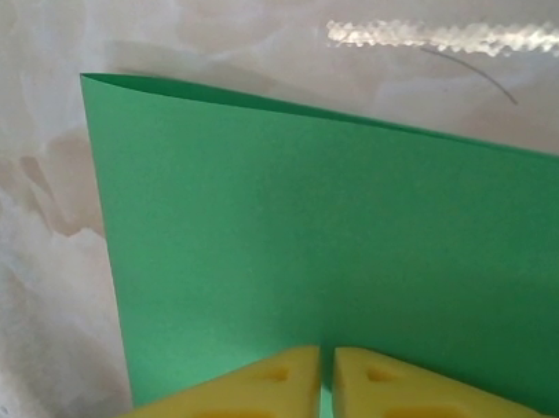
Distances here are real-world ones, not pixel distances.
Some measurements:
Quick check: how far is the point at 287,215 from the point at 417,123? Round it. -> I get 3 cm.
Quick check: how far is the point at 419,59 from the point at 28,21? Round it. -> I get 10 cm.
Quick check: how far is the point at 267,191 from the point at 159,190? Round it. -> I get 3 cm.
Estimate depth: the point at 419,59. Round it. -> Close to 7 cm.
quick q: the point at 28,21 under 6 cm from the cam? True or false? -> False
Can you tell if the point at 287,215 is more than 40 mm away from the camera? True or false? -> True
